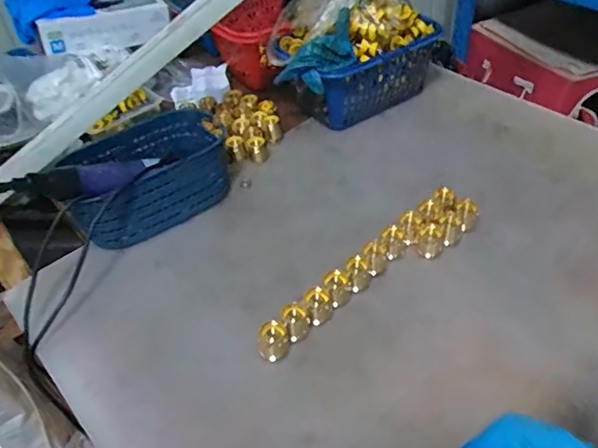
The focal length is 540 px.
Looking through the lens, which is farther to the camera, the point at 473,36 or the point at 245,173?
the point at 473,36

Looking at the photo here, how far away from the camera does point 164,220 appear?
707 mm

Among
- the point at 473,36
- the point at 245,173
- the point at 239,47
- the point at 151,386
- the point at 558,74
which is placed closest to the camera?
the point at 151,386

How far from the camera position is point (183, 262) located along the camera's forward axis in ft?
2.22

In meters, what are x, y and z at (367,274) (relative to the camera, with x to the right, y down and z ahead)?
(0.079, 0.058, 0.619)

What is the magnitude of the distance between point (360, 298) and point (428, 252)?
0.10 meters

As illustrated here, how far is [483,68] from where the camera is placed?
5.305 ft

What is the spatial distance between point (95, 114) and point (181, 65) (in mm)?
323

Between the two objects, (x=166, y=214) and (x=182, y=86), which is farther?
(x=182, y=86)

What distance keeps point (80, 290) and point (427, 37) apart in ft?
2.00

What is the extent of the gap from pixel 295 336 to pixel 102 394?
0.21 m

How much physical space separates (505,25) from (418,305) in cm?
137.6

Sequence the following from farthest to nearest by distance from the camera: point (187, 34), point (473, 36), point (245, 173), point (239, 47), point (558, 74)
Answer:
point (473, 36)
point (558, 74)
point (239, 47)
point (245, 173)
point (187, 34)

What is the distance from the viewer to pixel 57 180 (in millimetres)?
624

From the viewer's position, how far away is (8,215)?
0.79 m

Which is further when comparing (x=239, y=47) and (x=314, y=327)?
(x=239, y=47)

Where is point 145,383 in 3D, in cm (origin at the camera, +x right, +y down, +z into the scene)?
(-15.7, 16.4, 55.5)

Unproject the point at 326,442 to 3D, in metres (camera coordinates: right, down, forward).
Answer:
(0.025, 0.200, 0.493)

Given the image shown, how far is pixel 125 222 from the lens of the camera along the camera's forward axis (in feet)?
2.22

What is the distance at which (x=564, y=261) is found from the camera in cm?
62.5

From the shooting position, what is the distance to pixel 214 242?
694 mm

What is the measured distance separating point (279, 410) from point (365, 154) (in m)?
0.38

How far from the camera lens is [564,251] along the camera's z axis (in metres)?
0.64
